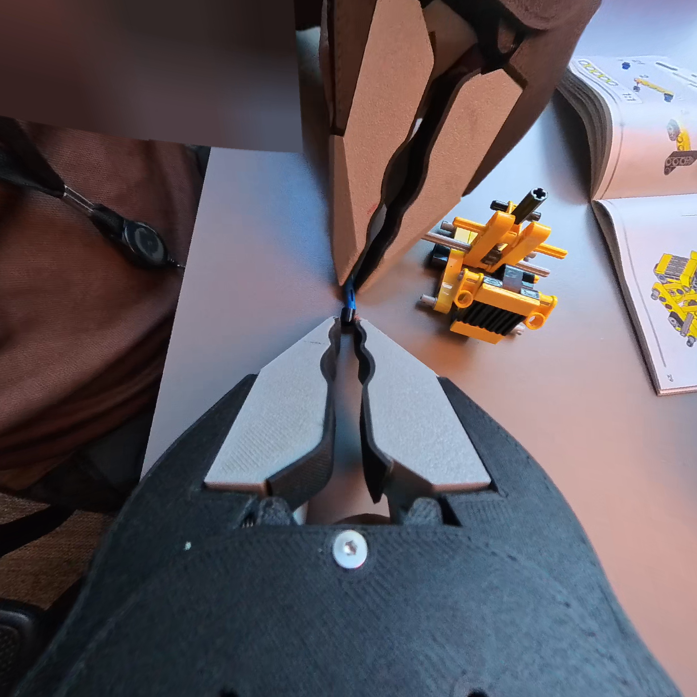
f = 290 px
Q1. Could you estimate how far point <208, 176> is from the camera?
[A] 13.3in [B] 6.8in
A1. [B] 6.8in

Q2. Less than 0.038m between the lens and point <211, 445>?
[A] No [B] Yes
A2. [A] No

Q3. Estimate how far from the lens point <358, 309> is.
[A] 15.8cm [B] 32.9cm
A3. [A] 15.8cm

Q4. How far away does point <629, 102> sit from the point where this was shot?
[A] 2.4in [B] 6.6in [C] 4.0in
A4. [B] 6.6in

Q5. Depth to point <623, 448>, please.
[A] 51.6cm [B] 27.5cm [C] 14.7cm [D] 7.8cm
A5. [C] 14.7cm

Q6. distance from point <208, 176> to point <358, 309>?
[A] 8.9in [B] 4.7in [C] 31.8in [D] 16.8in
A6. [B] 4.7in

